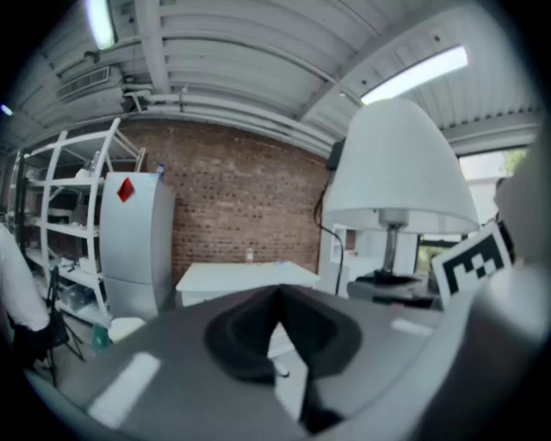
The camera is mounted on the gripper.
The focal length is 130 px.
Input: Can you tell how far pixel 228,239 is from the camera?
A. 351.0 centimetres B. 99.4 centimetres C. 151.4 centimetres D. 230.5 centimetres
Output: C
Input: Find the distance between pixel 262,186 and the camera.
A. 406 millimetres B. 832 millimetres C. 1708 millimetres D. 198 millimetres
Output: C
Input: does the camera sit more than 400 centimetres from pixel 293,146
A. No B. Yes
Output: A
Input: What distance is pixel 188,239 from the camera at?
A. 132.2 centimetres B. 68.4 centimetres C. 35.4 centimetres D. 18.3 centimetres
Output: A
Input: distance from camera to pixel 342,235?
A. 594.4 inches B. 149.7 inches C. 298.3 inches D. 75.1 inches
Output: D
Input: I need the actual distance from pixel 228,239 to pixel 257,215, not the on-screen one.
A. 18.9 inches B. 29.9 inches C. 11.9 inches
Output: A
